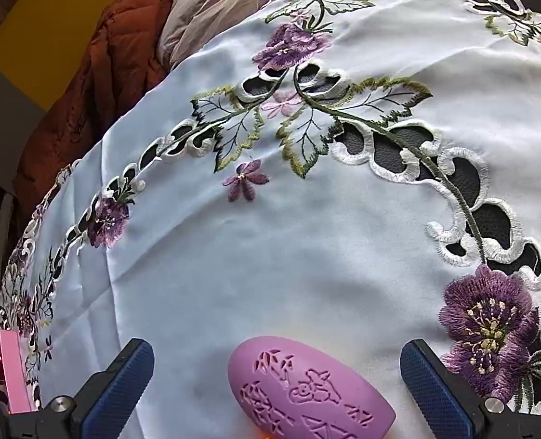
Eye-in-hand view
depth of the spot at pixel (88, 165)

294 millimeters

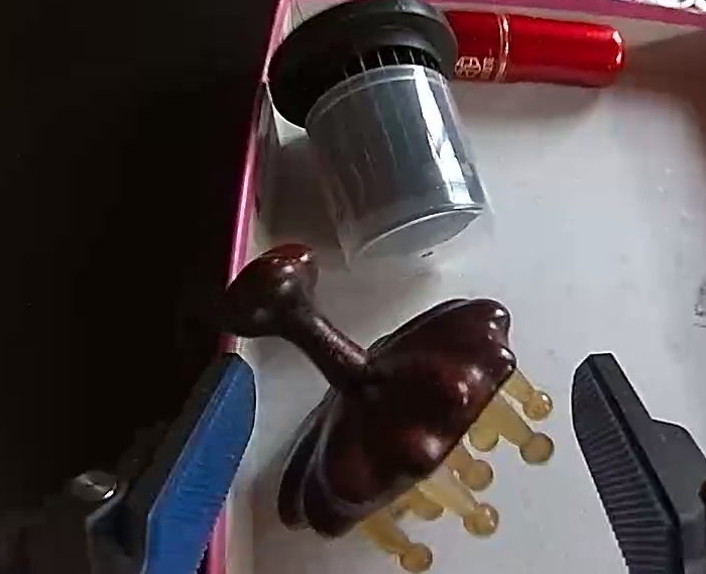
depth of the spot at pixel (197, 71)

221 millimeters

